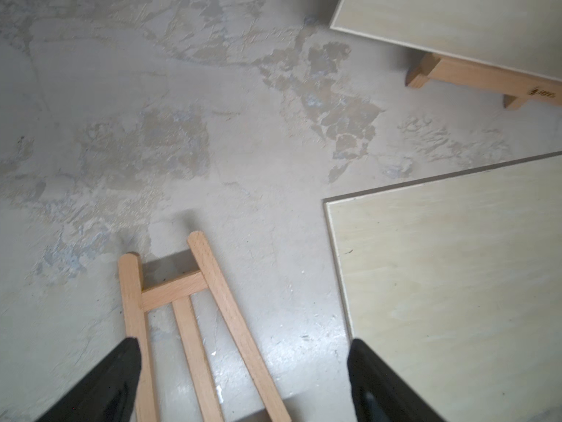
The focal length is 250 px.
The depth at the board at pixel column 473, row 256 is 31.8cm.
Taken left-right from the claw, the board at pixel column 473, row 256 is located 29.6cm to the right.
The side-to-side move that centers the gripper on the easel at pixel column 174, row 291 is 7.2cm to the left.
Depth-wise, along the approach, the easel at pixel column 174, row 291 lies in front of the fingers by 12.2cm.
